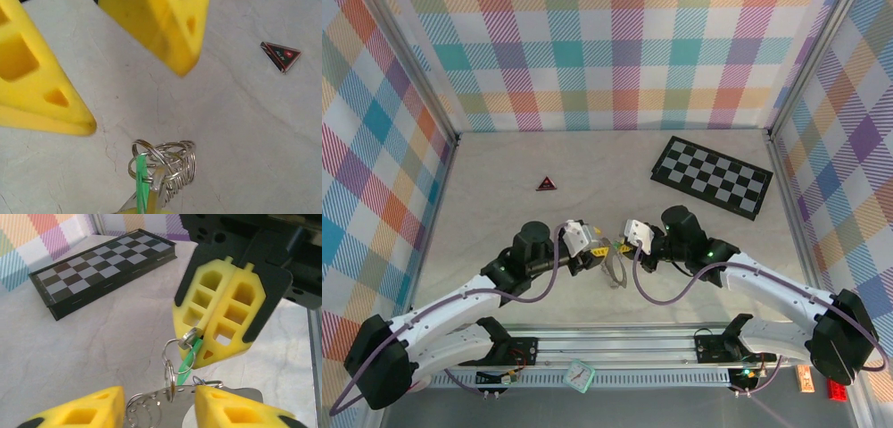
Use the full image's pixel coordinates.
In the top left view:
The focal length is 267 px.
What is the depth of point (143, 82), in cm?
36.2
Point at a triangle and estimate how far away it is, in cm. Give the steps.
Position in the image: (281, 55)
Edges: (266, 41), (293, 63)
Size in pixels = √((293 − 266)² + (63 − 41)²) = 35 px
Real size ≈ 5.5 cm
Depth = focal length × real size / size in pixels = 267 × 5.5 / 35 = 42.0 cm
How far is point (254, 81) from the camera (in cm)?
39.1
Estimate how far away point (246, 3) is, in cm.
51.0
